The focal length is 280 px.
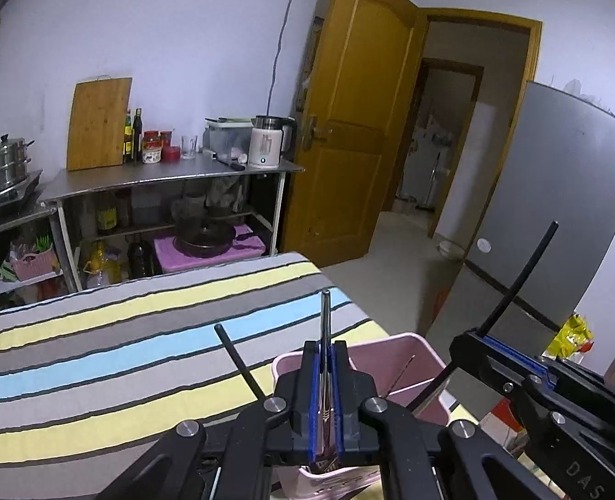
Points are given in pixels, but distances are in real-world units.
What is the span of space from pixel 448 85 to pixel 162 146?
119.38 inches

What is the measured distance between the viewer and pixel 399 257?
7.583 feet

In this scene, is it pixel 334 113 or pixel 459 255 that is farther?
pixel 459 255

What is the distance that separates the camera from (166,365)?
31.6cm

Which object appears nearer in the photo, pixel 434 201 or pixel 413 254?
pixel 413 254

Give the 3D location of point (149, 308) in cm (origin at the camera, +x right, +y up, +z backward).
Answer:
(-25.9, -8.8, -39.9)

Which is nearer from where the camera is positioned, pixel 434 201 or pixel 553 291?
pixel 553 291

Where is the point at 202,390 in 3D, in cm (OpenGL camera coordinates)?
(-13.3, -16.8, -29.8)

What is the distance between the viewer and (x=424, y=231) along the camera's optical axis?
9.962 feet

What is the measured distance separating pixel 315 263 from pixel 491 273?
116.2cm

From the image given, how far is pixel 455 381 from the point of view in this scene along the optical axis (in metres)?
1.071

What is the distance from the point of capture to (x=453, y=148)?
3358mm

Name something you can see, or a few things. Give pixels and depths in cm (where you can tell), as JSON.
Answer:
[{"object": "pink bin", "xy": [403, 349], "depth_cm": 25.2}, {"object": "kettle", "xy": [268, 140], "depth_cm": 114.4}, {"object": "open wooden door", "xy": [357, 138], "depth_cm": 154.7}, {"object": "striped cloth-covered table", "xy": [101, 345], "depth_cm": 31.1}, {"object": "steamer pot", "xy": [5, 164]}, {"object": "grey fridge", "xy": [559, 208], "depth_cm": 63.6}]

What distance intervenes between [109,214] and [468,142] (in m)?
2.963

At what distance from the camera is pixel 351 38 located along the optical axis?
1160 mm

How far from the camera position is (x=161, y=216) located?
1.312m

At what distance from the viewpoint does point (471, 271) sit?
3.152ft

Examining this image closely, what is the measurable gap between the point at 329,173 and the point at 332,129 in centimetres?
25.9
